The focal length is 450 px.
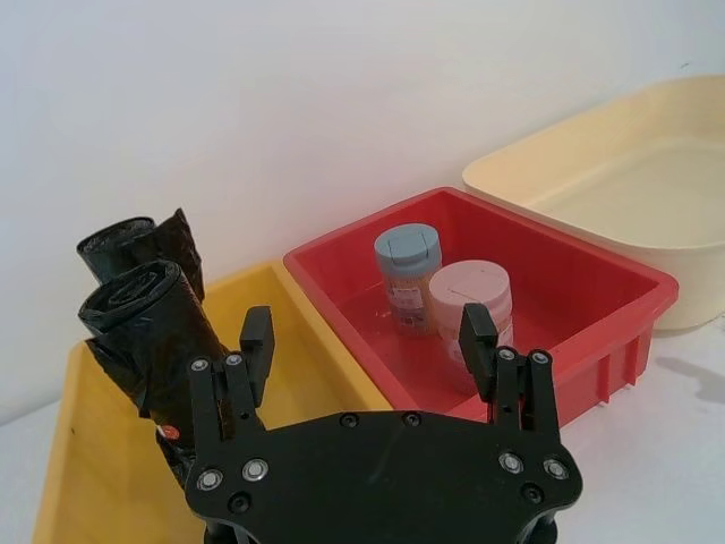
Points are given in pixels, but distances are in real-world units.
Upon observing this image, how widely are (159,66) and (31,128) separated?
4.30 inches

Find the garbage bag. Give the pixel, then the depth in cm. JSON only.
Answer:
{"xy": [146, 324], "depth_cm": 18.7}

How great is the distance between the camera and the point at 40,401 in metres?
0.43

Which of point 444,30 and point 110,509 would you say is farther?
point 444,30

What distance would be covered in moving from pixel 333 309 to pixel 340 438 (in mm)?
203

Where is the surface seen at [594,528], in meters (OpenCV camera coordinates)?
(0.114, 0.125, 0.219)

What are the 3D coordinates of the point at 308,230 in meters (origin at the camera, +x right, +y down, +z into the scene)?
(-0.058, -0.049, 0.475)

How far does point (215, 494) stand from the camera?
94mm

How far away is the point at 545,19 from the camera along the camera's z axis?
496mm

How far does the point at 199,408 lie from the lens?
13.1 cm

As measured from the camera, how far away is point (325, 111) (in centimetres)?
43.4

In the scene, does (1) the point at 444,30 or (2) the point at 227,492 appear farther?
(1) the point at 444,30

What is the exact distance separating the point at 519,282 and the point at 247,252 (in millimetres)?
263

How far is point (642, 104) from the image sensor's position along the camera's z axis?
53.7 cm

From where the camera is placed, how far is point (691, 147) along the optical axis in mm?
526

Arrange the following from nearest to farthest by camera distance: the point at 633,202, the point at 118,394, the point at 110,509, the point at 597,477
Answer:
the point at 597,477, the point at 110,509, the point at 118,394, the point at 633,202

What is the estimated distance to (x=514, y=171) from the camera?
0.49 metres

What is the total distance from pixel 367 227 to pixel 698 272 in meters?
0.25
